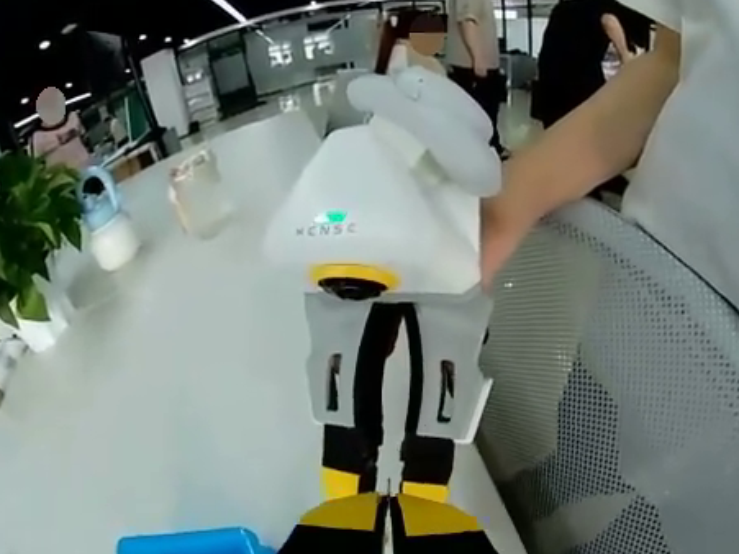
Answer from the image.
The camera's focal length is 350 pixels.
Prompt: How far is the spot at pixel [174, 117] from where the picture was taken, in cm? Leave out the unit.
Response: 459.9

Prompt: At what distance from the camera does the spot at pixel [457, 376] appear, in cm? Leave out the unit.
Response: 13.8

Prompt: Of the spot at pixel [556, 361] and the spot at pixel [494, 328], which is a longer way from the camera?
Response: spot at pixel [494, 328]

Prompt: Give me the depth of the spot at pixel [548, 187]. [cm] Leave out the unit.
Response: 18.3

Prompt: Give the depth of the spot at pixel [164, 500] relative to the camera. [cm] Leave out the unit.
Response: 21.5

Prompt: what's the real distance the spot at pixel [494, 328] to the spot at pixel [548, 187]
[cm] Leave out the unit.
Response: 12.3

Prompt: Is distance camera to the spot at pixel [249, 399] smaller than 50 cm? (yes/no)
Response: yes

